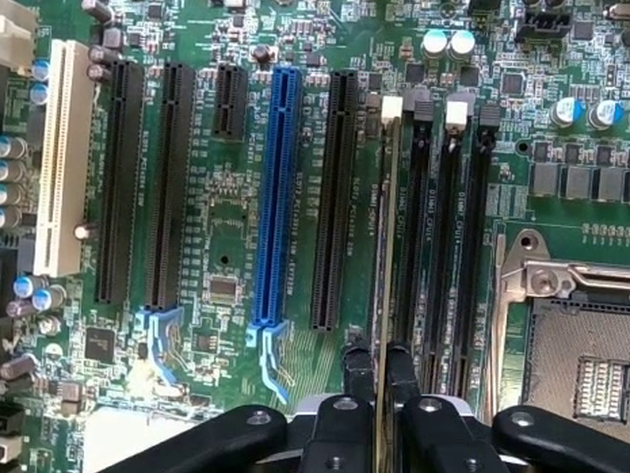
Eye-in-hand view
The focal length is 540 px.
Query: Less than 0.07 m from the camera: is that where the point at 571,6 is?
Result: No
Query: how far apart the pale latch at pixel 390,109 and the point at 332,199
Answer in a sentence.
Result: It's about 0.038 m.
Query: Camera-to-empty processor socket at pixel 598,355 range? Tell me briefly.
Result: Around 0.176 m.
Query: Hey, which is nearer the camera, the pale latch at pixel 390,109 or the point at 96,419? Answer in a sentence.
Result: The closer one is the pale latch at pixel 390,109.
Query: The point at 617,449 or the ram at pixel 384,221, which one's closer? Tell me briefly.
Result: The point at 617,449, it seems.
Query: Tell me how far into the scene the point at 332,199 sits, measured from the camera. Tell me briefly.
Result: About 0.186 m from the camera.
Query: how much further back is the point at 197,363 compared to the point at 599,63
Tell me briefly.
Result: About 0.030 m.
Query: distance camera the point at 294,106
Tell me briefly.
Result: 0.186 m, roughly.
